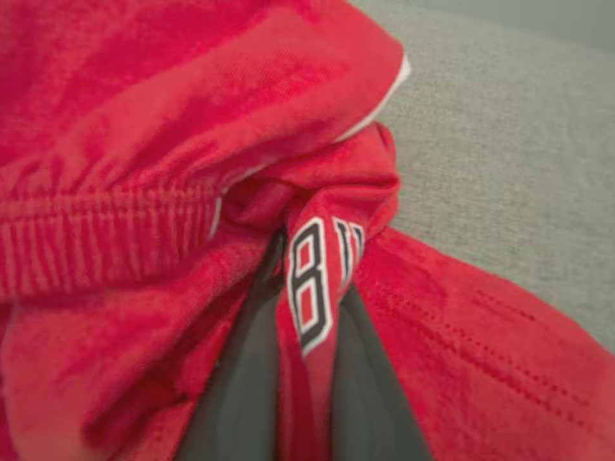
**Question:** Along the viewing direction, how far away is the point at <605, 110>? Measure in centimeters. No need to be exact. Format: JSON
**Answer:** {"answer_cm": 16}

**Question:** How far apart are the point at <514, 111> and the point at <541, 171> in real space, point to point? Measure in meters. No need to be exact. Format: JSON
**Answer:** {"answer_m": 0.04}

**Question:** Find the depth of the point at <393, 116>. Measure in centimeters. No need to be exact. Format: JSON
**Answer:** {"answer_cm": 16}

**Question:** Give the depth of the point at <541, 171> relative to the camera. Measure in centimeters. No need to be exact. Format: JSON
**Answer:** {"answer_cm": 14}

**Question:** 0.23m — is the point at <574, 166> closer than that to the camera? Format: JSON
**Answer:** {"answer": true}

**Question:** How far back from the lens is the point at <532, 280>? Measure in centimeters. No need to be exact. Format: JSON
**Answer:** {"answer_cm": 12}

